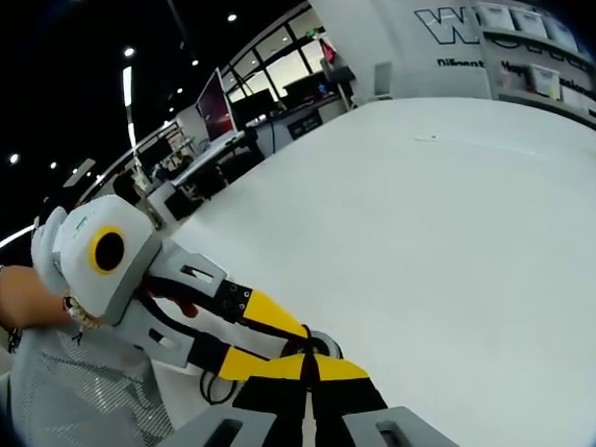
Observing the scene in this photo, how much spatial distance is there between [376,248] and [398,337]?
9.3 centimetres

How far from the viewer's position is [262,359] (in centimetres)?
10.9

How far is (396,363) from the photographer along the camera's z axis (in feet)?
0.364

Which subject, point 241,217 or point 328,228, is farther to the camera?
point 241,217

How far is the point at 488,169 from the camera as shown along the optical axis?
0.719ft

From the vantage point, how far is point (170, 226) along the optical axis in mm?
3477

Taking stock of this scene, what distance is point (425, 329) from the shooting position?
0.120 m

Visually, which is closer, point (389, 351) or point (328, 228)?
point (389, 351)

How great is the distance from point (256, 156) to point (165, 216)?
3417 mm

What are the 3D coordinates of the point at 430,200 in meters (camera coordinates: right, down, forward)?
(0.152, -0.030, 0.221)

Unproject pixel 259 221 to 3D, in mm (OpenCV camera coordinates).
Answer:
(-60, -4, 346)

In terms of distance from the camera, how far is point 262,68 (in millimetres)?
3435

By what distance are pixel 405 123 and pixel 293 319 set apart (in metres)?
0.564

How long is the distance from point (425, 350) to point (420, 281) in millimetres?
58

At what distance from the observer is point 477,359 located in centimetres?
8.3

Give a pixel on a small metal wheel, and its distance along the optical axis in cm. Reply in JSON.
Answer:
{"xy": [327, 344], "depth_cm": 12.6}

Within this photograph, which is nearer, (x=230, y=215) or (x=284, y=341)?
(x=284, y=341)

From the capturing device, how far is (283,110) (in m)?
2.373
